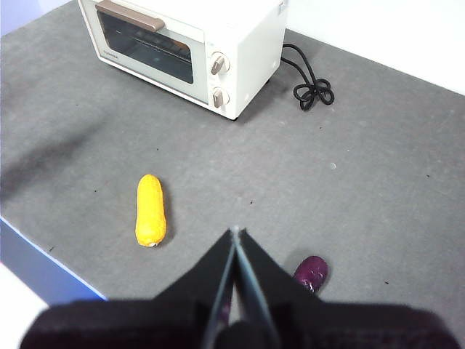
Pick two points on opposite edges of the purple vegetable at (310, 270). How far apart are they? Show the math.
Real size ≈ 4.0 cm
Edges: (301, 263), (324, 280)
Size in pixels = sqrt((324 - 301)^2 + (280 - 263)^2) = 29 px
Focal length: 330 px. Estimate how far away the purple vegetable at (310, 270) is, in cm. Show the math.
Depth = focal length * real size / size in pixels = 330 * 4.0 / 29 = 45.5 cm
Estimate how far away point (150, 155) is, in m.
0.629
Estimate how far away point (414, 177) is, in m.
0.628
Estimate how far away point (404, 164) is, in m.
0.646
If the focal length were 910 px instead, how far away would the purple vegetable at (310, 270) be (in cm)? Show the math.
Depth = focal length * real size / size in pixels = 910 * 4.0 / 29 = 125.5 cm
